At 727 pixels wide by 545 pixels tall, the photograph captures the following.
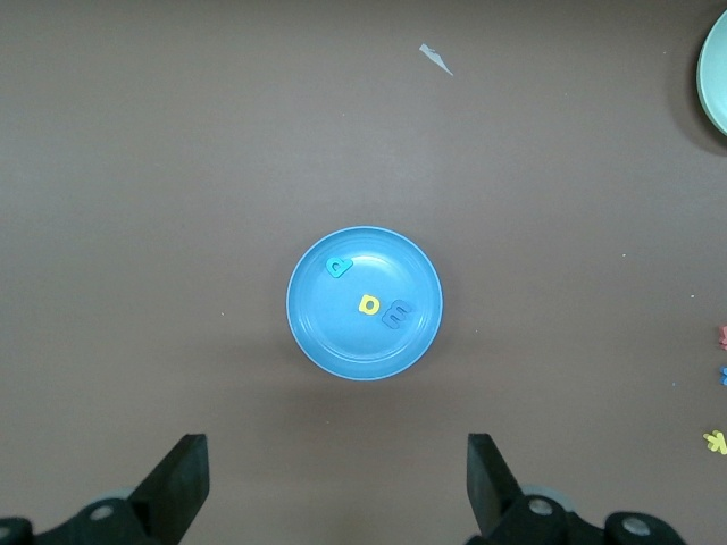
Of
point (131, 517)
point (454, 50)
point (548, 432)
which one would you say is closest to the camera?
point (131, 517)

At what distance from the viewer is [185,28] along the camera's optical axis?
21.65 inches

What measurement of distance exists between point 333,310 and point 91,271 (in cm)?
32.2

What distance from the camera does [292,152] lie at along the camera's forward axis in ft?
1.853

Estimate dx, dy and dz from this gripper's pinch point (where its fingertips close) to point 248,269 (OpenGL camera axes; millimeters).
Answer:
(-145, 72, -412)

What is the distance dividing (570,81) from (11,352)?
0.815 m

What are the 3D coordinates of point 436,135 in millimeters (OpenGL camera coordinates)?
(90, 183, -566)

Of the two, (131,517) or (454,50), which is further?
(454,50)

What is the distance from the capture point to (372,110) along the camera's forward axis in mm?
562

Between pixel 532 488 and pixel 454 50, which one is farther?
pixel 532 488

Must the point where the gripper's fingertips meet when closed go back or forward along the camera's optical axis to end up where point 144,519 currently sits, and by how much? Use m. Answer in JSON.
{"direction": "back", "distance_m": 0.053}

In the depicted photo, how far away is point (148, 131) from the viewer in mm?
560

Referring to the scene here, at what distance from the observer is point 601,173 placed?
57.2 centimetres

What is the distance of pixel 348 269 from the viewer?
571 mm

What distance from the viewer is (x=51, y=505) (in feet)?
1.961

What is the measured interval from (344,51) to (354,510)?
2.003 ft

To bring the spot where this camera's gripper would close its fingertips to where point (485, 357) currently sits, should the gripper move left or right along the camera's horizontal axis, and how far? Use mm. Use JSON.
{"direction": "right", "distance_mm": 169}

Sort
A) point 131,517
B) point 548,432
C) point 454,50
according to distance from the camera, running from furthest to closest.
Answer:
point 548,432 → point 454,50 → point 131,517

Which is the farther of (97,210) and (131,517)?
(97,210)

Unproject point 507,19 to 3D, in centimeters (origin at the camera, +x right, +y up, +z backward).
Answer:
(17.8, 32.8, -55.6)

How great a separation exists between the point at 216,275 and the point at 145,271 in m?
0.093

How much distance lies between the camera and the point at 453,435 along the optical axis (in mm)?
598

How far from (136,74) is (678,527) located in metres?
0.952

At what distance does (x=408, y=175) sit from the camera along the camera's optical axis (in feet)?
1.868

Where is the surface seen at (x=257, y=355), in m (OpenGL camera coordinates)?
(-0.146, -0.104, -0.586)

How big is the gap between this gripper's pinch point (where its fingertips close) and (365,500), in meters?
0.503

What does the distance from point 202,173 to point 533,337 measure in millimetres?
485
